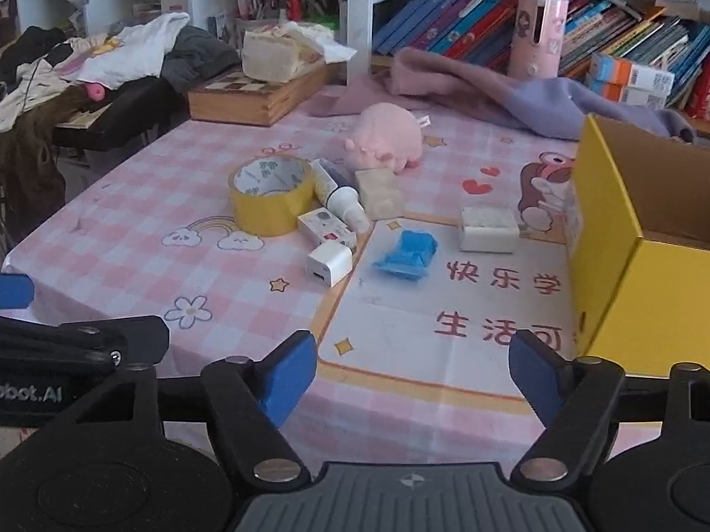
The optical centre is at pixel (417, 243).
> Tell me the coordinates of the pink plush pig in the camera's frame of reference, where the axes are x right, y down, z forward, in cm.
(-2.3, -10.0, 47.3)
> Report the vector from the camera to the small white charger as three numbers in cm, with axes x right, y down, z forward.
(-6.1, 2.4, 35.2)
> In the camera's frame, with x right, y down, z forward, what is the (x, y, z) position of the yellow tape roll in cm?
(-12.4, -2.5, 39.8)
